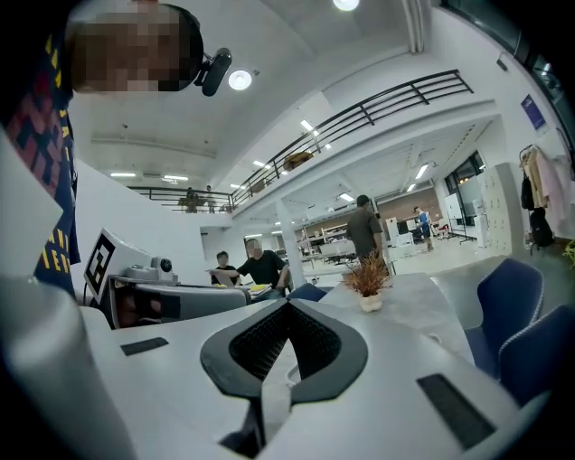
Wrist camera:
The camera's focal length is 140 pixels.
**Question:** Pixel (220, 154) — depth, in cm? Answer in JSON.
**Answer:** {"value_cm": 512.4}

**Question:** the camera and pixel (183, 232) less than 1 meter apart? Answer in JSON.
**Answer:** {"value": false}

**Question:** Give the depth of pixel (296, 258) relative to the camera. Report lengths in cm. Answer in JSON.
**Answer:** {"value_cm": 324.2}

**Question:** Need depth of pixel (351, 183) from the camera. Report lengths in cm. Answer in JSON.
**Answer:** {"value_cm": 367.6}

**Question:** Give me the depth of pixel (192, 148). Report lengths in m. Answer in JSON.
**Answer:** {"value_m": 4.403}

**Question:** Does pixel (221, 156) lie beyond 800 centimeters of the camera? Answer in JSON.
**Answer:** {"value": false}

